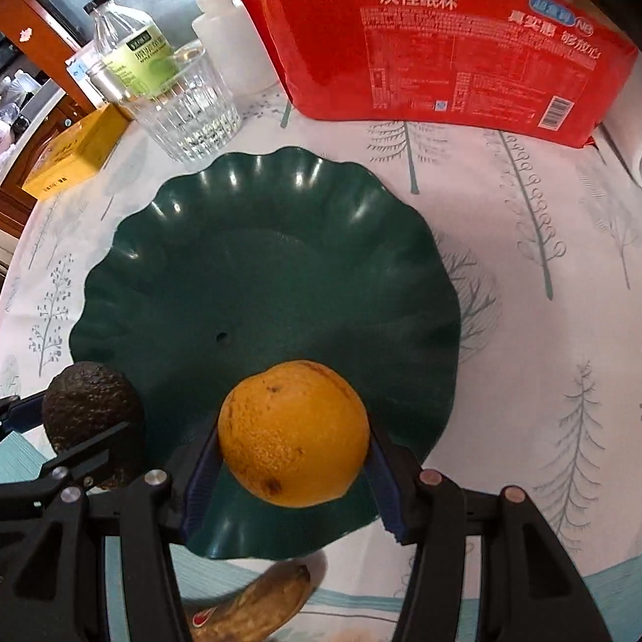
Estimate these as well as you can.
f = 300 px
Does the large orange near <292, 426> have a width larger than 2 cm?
Yes
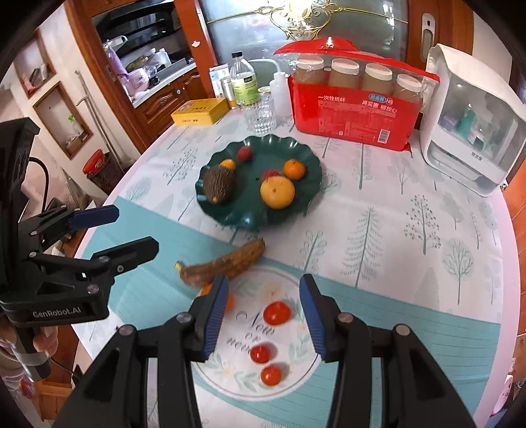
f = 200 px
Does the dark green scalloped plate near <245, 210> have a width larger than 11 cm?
Yes
